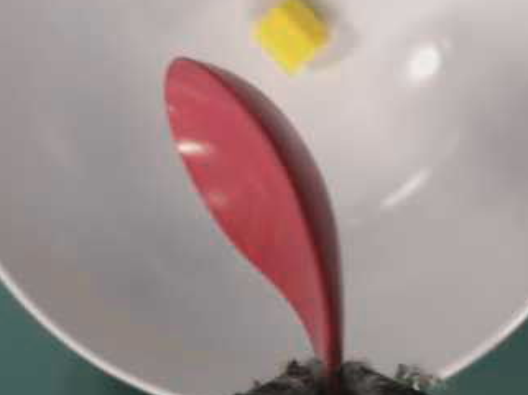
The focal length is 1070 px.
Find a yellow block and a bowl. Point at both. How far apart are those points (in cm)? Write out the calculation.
Yellow block: at (290, 32), depth ≈ 25.9 cm
Bowl: at (458, 111), depth ≈ 26.0 cm
Gap in the image plane ≈ 4.5 cm
Depth gap = 26.0 - 25.9 = 0.1 cm
Straight-line distance = √(gap in the image plane² + depth gap²) = √(4.5² + 0.1²) = 4.5 cm
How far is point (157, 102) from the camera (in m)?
0.276
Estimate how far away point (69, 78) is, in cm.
26.5
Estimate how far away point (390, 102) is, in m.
0.271
